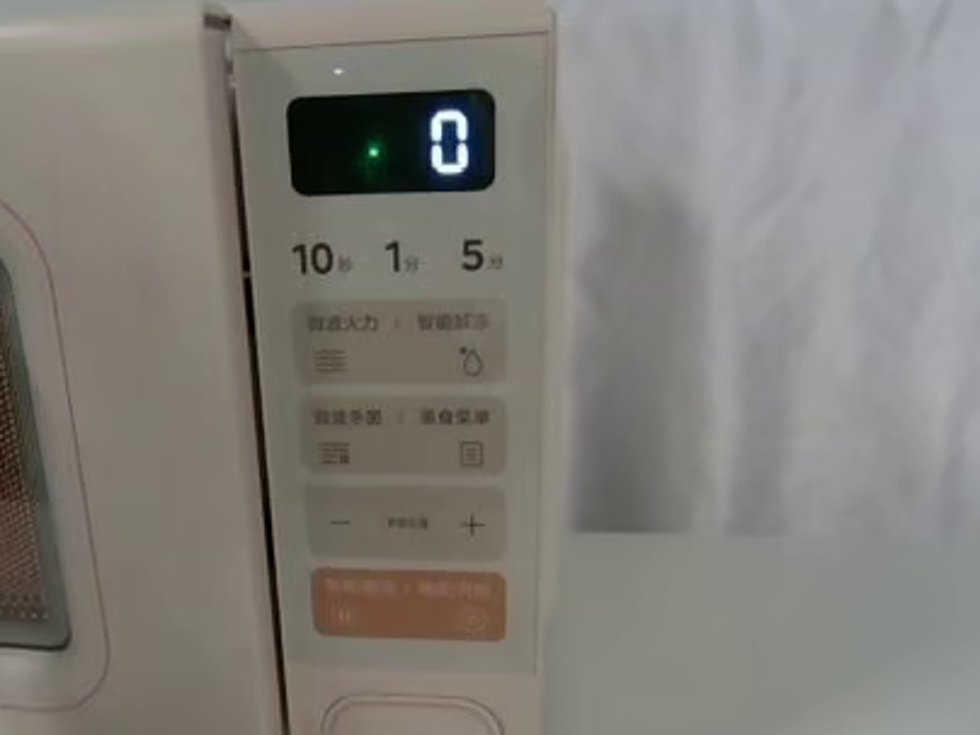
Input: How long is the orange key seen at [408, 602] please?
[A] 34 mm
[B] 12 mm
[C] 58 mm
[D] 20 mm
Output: [C]
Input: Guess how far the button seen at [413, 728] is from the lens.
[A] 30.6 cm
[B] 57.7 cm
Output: [A]
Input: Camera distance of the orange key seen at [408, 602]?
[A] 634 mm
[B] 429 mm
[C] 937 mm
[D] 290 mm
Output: [D]
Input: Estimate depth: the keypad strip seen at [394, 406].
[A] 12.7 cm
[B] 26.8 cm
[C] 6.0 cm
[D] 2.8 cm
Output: [B]
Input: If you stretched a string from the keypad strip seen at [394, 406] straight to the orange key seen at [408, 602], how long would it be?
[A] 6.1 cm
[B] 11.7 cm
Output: [A]
